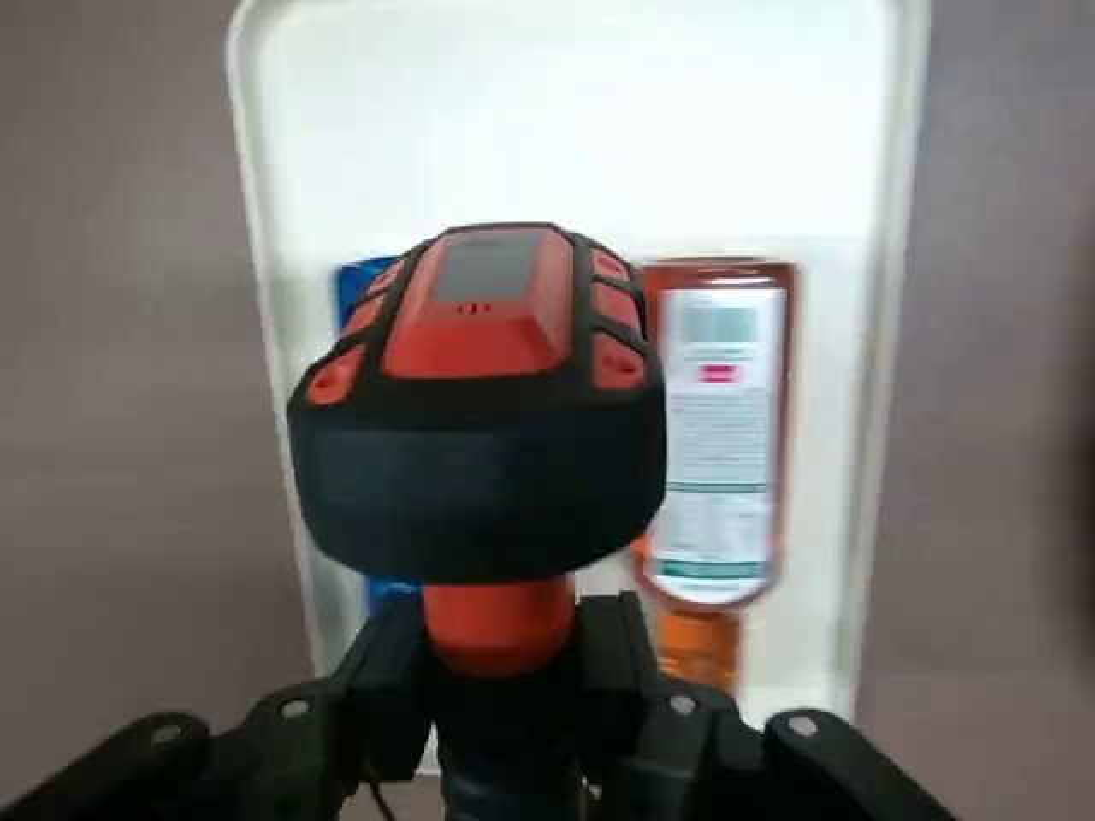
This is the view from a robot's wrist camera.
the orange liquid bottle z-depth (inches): 9
